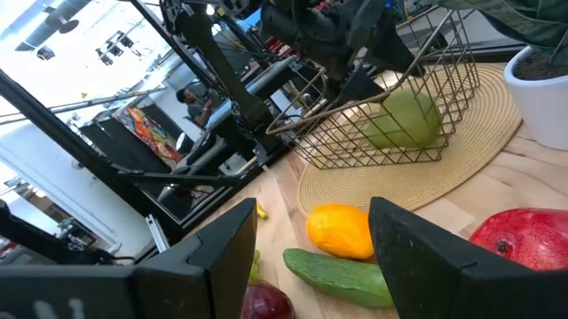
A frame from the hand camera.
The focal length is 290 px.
Q1. Which one's further back, the spot at pixel [112, 189] or the spot at pixel [6, 59]?
A1. spot at pixel [6, 59]

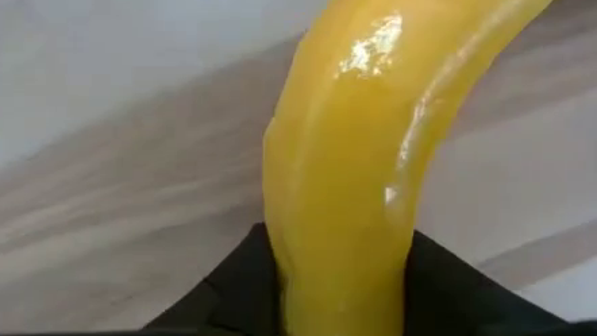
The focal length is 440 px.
Q2. Which one's further back, the spot at pixel [403, 47] or the spot at pixel [128, 70]?
A2. spot at pixel [128, 70]

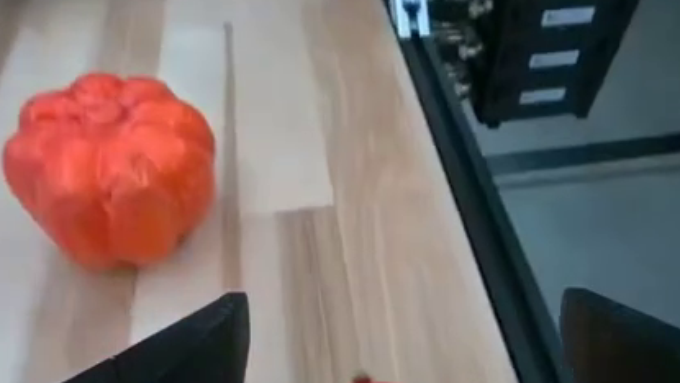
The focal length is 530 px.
Q3. Which one's further back, the spot at pixel [620, 282] or the spot at pixel [59, 58]?
A3. spot at pixel [620, 282]

